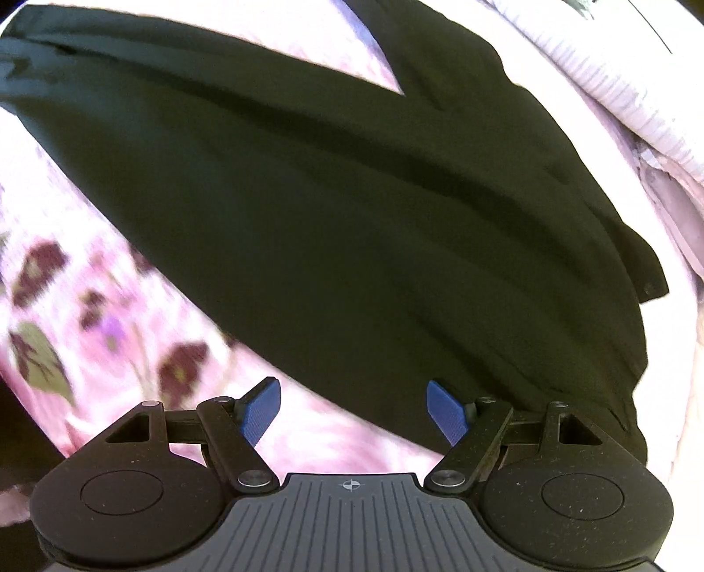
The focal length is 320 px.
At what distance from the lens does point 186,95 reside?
0.770 feet

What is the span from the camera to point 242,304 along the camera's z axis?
0.22 metres

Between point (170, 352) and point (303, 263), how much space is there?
0.12 metres

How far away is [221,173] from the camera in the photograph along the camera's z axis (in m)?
0.23

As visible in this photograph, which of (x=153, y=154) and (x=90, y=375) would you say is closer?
(x=90, y=375)

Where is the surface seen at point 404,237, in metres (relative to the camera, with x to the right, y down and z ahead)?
(0.042, -0.039, 0.256)

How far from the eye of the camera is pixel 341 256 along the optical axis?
0.808ft

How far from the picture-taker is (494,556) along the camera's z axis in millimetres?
36

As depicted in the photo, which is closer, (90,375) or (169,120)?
(90,375)

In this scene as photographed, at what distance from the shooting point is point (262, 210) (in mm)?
237

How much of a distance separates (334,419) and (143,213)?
208mm

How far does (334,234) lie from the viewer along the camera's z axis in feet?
0.81

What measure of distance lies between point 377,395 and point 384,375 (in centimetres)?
1.6

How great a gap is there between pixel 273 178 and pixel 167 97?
0.456 ft

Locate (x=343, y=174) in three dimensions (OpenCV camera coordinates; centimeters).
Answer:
(-0.7, -9.1, 25.7)

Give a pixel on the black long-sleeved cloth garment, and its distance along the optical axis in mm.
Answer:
[352, 198], 255 mm

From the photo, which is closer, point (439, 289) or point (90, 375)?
point (90, 375)

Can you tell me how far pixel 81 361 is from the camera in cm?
17.1
